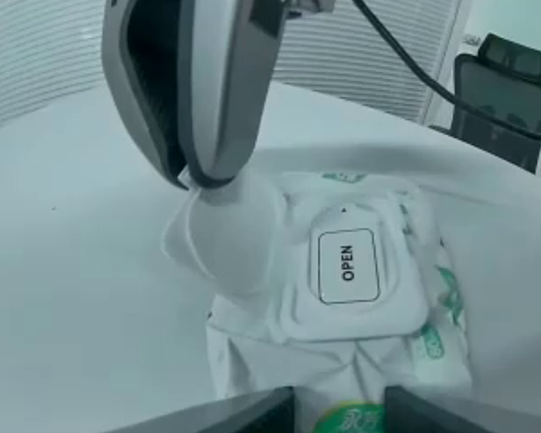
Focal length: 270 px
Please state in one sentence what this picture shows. The picture shows a grey robotic gripper reaching down to a white object beside a white and green soft package on a white table.
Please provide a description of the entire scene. A soft white package with green markings and a plastic lid labelled "OPEN" rests on a white table. A grey robotic gripper extends from above to a white object next to the lid, while dark gripper fingers are visible along the bottom edge. Window blinds and a dark chair appear in the background.
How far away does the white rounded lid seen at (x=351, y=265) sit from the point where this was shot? 122 mm.
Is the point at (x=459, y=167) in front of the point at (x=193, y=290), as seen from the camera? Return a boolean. False
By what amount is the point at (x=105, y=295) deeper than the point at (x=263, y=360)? 67 mm.
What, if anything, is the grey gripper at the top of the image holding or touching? It appears to be touching or holding a smooth white object at its tip.
